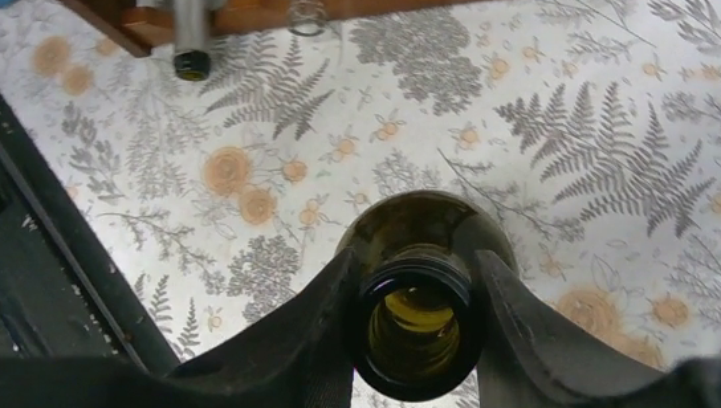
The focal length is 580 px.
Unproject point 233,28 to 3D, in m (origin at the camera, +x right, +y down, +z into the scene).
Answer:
(-0.103, -0.145, 0.483)

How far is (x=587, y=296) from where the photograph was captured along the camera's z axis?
372 millimetres

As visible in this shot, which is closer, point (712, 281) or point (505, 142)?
point (712, 281)

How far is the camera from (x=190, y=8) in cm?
45.8

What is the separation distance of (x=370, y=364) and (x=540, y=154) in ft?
1.020

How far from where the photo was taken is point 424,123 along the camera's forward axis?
431mm

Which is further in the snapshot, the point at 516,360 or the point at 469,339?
the point at 469,339

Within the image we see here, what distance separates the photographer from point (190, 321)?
1.459ft

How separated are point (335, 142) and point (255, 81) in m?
0.091

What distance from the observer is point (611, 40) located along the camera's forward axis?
0.407m

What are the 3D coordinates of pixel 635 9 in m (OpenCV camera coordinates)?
(0.207, -0.147, 0.408)

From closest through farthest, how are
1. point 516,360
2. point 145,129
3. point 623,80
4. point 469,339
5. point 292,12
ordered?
point 516,360 → point 469,339 → point 623,80 → point 292,12 → point 145,129

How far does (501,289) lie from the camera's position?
11.2 centimetres

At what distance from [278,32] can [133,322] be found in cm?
25.7

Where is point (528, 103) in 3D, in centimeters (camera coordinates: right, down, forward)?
(12.5, -7.4, 41.4)

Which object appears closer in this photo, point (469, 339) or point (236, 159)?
point (469, 339)

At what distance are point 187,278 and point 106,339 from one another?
7.7cm

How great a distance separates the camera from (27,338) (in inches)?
18.76

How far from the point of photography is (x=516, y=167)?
1.329 feet

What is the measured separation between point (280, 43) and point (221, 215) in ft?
0.491

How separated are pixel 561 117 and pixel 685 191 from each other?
100 millimetres

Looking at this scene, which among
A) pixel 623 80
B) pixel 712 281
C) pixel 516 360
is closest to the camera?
pixel 516 360

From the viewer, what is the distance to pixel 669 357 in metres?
0.351
